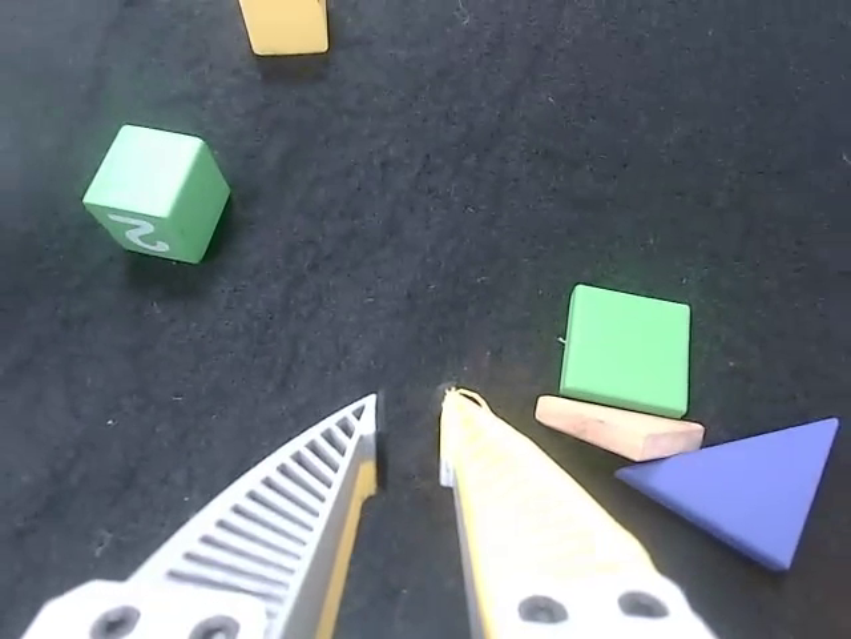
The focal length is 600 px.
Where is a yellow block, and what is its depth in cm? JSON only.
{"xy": [282, 25], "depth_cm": 21.8}
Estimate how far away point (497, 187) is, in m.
0.203
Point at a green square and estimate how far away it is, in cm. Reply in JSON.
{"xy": [626, 350], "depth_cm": 17.3}
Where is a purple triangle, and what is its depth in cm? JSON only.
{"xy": [747, 487], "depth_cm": 15.8}
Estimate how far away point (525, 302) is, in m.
0.187
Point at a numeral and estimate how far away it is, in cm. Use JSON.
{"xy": [141, 233], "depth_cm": 18.2}
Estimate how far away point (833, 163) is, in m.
0.205
